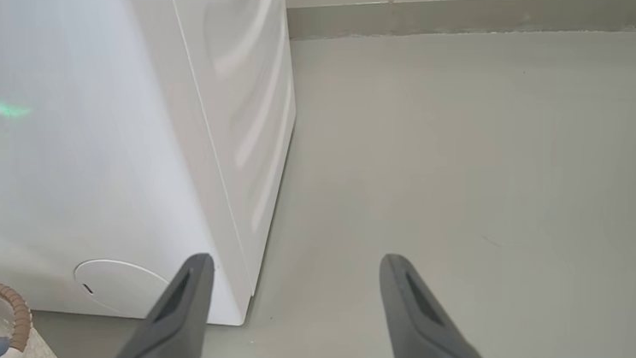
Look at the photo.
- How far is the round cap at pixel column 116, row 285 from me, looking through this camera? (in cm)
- 38.2 centimeters
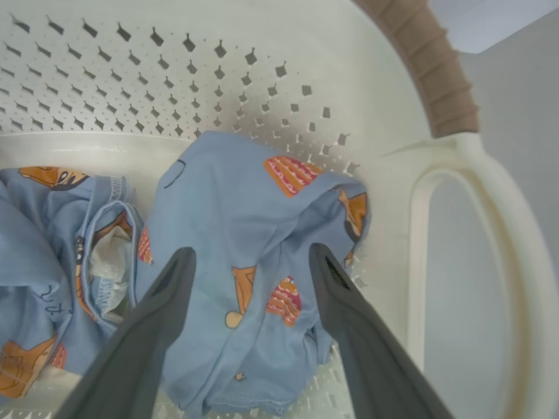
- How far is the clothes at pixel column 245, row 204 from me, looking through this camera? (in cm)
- 10.9 centimeters
